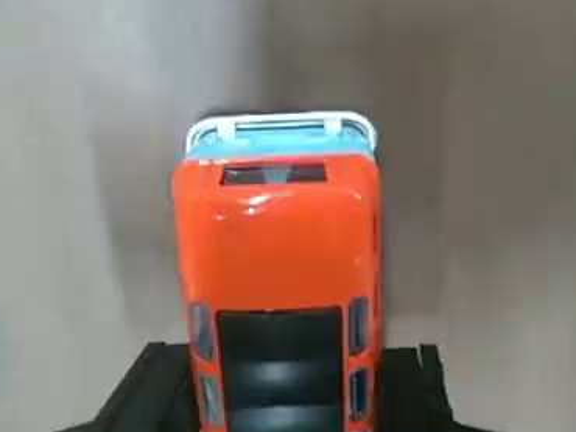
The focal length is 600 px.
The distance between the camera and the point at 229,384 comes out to 5.3 inches.
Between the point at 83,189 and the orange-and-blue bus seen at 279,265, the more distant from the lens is the point at 83,189.
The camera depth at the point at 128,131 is 6.6 inches.
